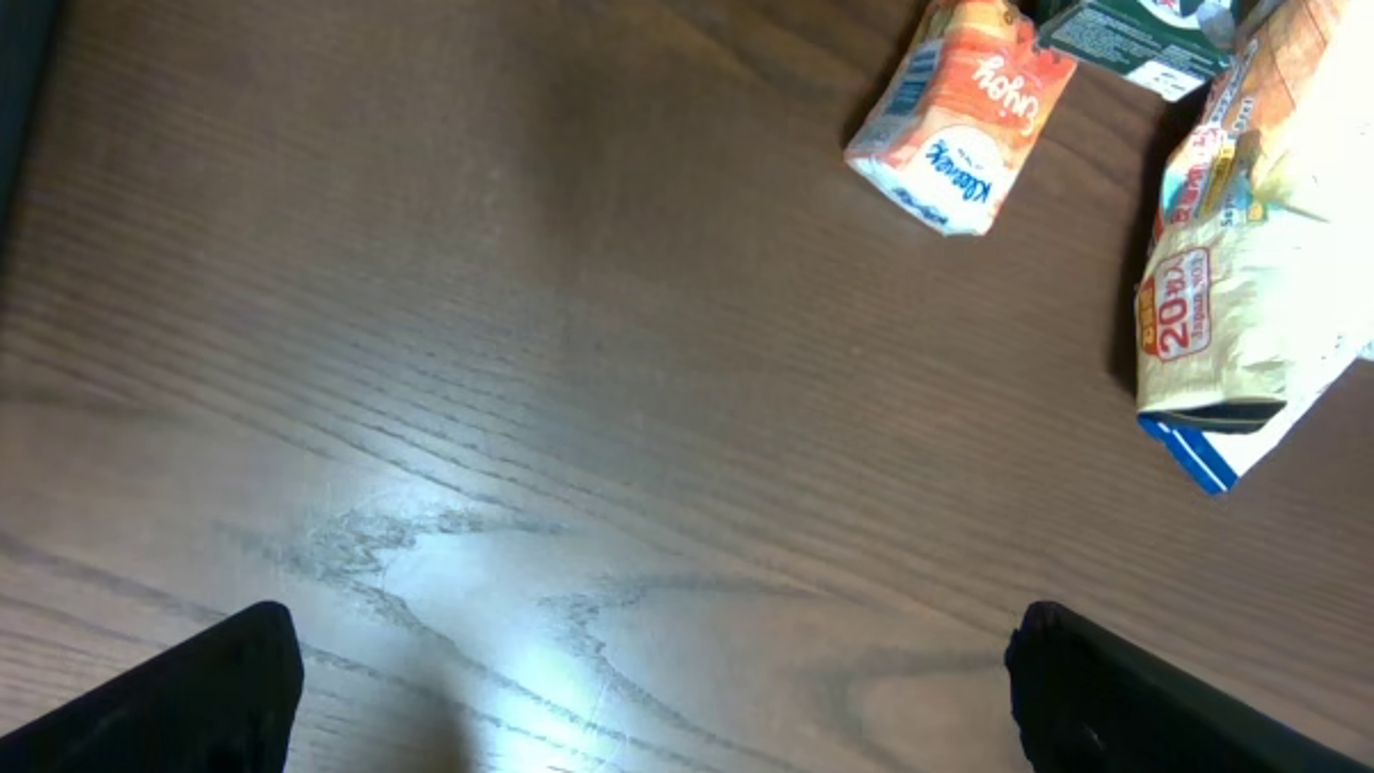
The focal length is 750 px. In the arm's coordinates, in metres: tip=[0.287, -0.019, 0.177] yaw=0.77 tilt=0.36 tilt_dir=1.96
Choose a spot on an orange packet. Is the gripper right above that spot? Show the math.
Orange packet: at (945, 140)
Spot straight below the gripper: (575, 413)
Gap right in the picture: about 0.120 m
Gap up in the picture: about 0.097 m
Picture right, in the arm's axes = (cos(yaw), sin(yaw)) = (cos(0.77), sin(0.77)) = (0.718, 0.696)
Picture up, in the arm's axes = (-sin(yaw), cos(yaw)) = (-0.696, 0.718)
Move = gap right * picture right + gap up * picture up = 0.120 * (0.718, 0.696) + 0.097 * (-0.696, 0.718) = (0.019, 0.153) m
Goal = tip + move = (0.287, -0.019) + (0.019, 0.153) = (0.306, 0.134) m
Length of the move = sqrt(0.019^2 + 0.153^2) = 0.154 m
Lined up (within 0.02 m)? 0.154 >= 0.02, so no
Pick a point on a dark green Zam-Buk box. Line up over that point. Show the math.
Dark green Zam-Buk box: at (1132, 19)
Spot straight below the gripper: (575, 413)
Gap right in the picture: about 0.178 m
Gap up in the picture: about 0.134 m
Picture right, in the arm's axes = (cos(yaw), sin(yaw)) = (cos(0.77), sin(0.77)) = (0.718, 0.696)
Picture up, in the arm's axes = (-sin(yaw), cos(yaw)) = (-0.696, 0.718)
Move = gap right * picture right + gap up * picture up = 0.178 * (0.718, 0.696) + 0.134 * (-0.696, 0.718) = (0.035, 0.220) m
Goal = tip + move = (0.287, -0.019) + (0.035, 0.220) = (0.322, 0.201) m
Length of the move = sqrt(0.035^2 + 0.220^2) = 0.223 m
Lined up to begin with (within 0.02 m)? 0.223 >= 0.02, so no
